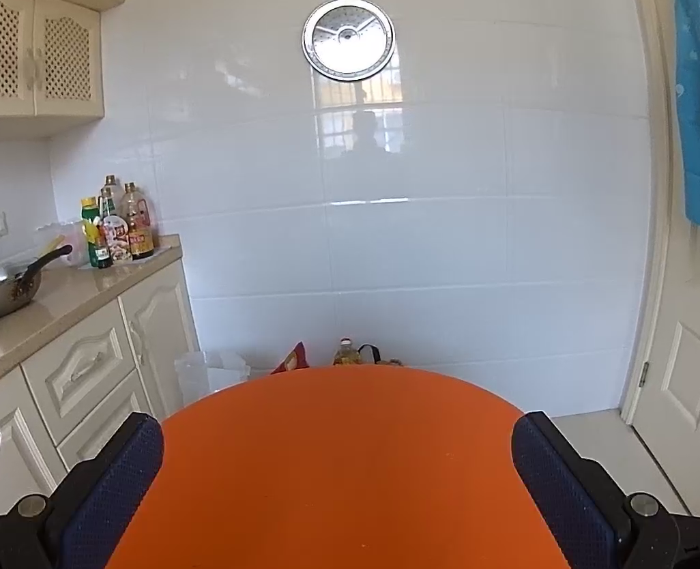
Q1. Find the depth of the spot at pixel (140, 369). Measure in feet.
A1. 3.8 ft

Q2. The spot at pixel (447, 189) or the spot at pixel (58, 454), which one's closer?
A2. the spot at pixel (58, 454)

Q3. How far back from the lens is the spot at pixel (441, 151), in feet?
A3. 4.3 ft

Q4. What depth does the camera see the spot at pixel (347, 284) at, in feet?
A4. 4.8 ft

Q5. Quick one: depth of the spot at pixel (65, 59), in feet?
A5. 3.4 ft

Q6. Camera distance of the spot at pixel (458, 309), in feet?
A6. 4.8 ft

Q7. how far between the spot at pixel (447, 189) and the spot at pixel (58, 454)
Measure in feet.
A7. 4.5 ft

